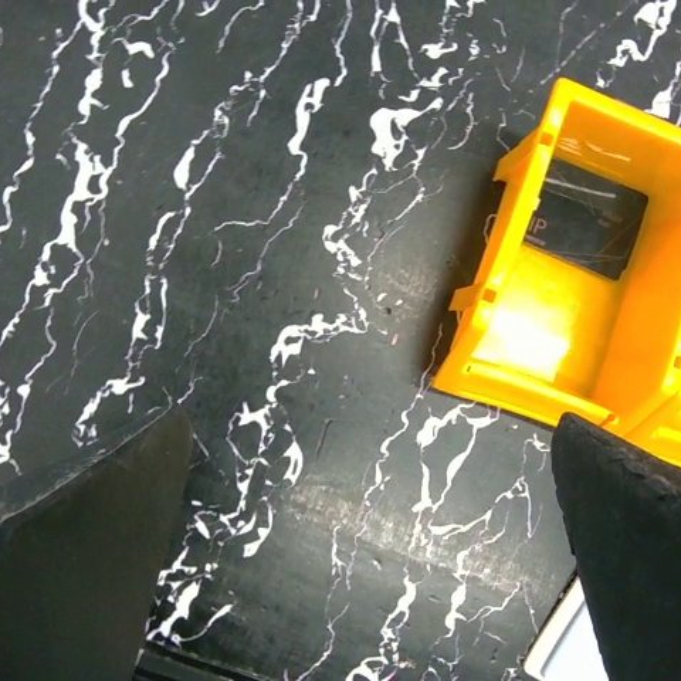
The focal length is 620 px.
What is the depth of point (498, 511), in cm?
40.4
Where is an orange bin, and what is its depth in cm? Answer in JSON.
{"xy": [573, 339], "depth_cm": 40.5}
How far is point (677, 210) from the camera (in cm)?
37.5
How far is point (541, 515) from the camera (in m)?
0.407
